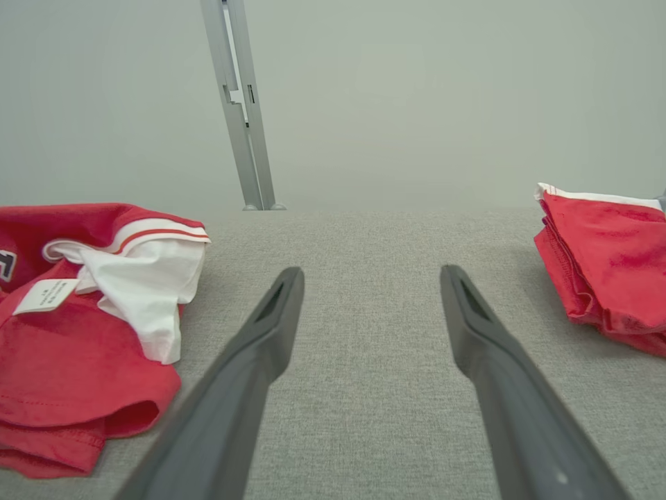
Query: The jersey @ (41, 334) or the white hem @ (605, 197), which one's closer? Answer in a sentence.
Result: Comparing how far the white hem @ (605, 197) and the jersey @ (41, 334) are from the camera, the nearer is the jersey.
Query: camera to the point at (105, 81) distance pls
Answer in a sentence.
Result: The estimated depth of the point at (105, 81) from the camera is 72.8 cm.
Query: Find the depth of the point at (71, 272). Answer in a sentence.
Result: The z-distance from the camera to the point at (71, 272) is 24.8 cm.
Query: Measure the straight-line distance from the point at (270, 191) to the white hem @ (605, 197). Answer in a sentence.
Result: The straight-line distance between the point at (270, 191) and the white hem @ (605, 197) is 67.6 cm.
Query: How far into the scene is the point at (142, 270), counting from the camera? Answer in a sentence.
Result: The camera is separated from the point at (142, 270) by 24.0 cm.
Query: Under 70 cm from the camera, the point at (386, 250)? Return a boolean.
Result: true
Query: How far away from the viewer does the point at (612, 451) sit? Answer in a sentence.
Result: As far as I can tell, the point at (612, 451) is 17.6 cm from the camera.
